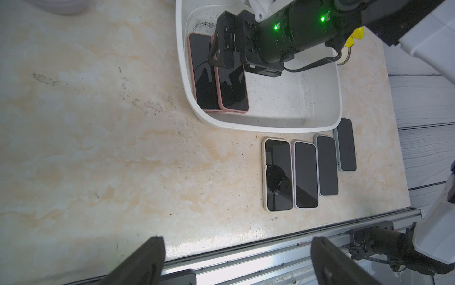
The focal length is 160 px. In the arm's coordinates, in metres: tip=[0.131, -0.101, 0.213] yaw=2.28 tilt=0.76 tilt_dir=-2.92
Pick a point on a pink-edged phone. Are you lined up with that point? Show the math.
Pink-edged phone: pixel (204, 82)
Going straight down, the gripper lands at: (184, 199)
Error right in the image ≈ 0.025 m
Error up in the image ≈ 0.203 m
Image right, in the arm's axes = (cos(yaw), sin(yaw)) = (cos(2.28), sin(2.28)) = (-0.651, 0.759)
Image up, in the arm's axes = (-sin(yaw), cos(yaw)) = (-0.759, -0.651)
Move = error right · image right + error up · image up = 0.025 · (-0.651, 0.759) + 0.203 · (-0.759, -0.651) = (-0.170, -0.113) m
Target = tip + move = (0.131, -0.101) + (-0.170, -0.113) = (-0.039, -0.214) m
Length of the move = √((-0.170)² + (-0.113)²) = 0.204 m
Lined up (within 0.02 m)? 0.204 ≥ 0.02, so no
